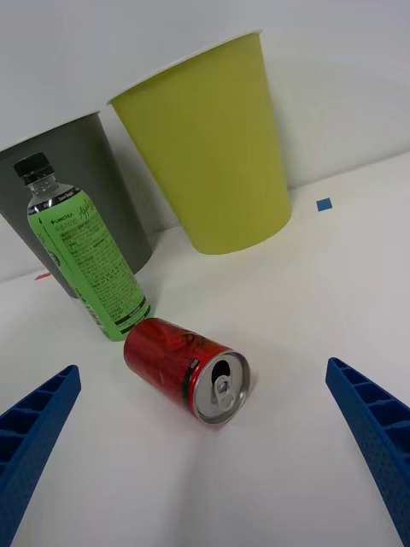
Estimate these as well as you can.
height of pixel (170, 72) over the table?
It's 8.8 inches up.
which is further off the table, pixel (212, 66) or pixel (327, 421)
Pixel (212, 66) is higher.
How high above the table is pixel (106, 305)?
Its height is 2.0 inches.
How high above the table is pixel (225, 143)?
Its height is 5.4 inches.
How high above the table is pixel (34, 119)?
It's 10.4 inches up.
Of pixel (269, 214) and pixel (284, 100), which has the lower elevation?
Pixel (269, 214) is lower.
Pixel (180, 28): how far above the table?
It's 11.1 inches up.
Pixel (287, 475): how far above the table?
Its height is 0.0 inches.
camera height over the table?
It's 7.9 inches up.
